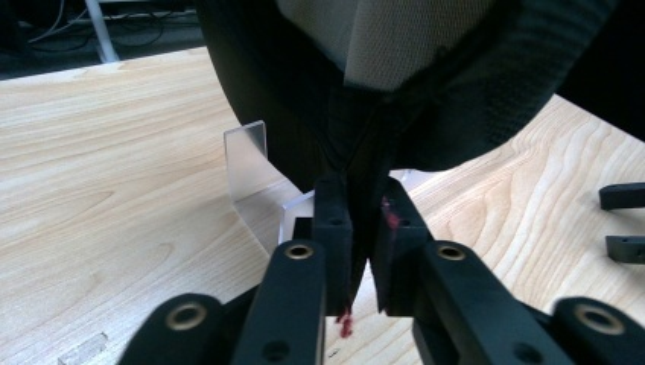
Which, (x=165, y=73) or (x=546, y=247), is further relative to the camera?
(x=165, y=73)

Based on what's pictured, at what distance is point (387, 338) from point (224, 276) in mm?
107

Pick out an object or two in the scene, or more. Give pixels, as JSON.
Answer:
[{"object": "clear plastic stand", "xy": [250, 155]}]

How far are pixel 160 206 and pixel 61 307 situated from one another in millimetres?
80

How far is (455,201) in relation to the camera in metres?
0.284

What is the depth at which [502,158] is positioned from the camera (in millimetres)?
334

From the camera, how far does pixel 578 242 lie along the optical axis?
273 mm

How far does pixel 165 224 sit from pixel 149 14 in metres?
1.988

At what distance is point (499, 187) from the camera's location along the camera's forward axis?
0.998 ft

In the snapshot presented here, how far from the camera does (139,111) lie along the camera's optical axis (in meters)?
0.296

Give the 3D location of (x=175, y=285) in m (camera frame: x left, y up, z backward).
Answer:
(0.089, -0.062, -0.199)

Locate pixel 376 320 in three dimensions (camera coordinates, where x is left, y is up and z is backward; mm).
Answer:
(-33, -85, -204)

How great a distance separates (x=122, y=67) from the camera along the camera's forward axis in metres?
0.337

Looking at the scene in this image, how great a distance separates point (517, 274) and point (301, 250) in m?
0.234

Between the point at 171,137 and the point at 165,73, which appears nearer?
the point at 171,137

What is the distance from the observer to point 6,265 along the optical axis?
0.627ft

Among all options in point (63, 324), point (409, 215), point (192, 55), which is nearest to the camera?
point (409, 215)

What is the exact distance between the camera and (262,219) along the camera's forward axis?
239mm
